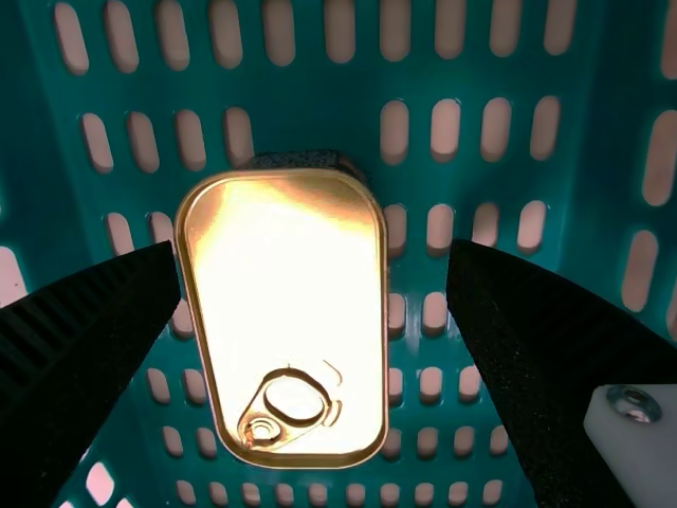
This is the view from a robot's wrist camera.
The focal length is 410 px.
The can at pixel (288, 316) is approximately 56 mm in width.
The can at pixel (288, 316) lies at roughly 118 mm from the camera.
